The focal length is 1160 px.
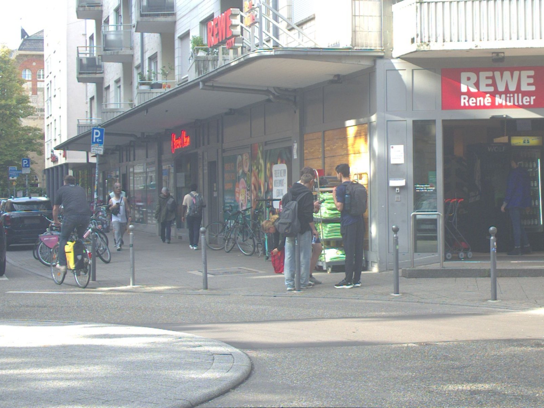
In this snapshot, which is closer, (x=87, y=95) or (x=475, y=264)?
(x=475, y=264)

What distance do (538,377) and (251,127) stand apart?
19.3 m

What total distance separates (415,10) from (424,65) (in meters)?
0.95

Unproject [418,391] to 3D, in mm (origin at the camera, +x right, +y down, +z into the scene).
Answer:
(1061, 1352, 8434)

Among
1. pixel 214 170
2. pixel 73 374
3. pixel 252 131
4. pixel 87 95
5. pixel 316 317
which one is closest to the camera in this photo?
pixel 73 374

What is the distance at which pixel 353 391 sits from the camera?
8.40 m

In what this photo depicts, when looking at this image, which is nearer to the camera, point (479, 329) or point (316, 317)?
point (479, 329)

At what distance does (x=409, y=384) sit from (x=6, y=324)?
553 centimetres

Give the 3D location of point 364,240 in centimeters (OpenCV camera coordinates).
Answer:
(135, 52, 1687)

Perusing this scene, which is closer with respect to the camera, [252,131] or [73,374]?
[73,374]

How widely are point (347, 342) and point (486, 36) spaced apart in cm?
825

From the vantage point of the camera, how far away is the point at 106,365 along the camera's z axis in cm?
921

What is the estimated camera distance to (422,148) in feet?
62.1

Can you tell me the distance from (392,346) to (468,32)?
27.6 feet

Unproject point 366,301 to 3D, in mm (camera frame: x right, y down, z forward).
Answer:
(1284, 1312, 15802)

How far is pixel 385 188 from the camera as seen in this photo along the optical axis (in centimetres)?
1921

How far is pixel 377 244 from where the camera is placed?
1970 cm

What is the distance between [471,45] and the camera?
18.0m

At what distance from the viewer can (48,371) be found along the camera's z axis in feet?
29.0

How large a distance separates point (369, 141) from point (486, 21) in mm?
3094

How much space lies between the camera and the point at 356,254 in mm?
16903

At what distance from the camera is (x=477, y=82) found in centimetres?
1873

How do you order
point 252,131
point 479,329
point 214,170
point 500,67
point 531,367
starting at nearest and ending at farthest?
1. point 531,367
2. point 479,329
3. point 500,67
4. point 252,131
5. point 214,170
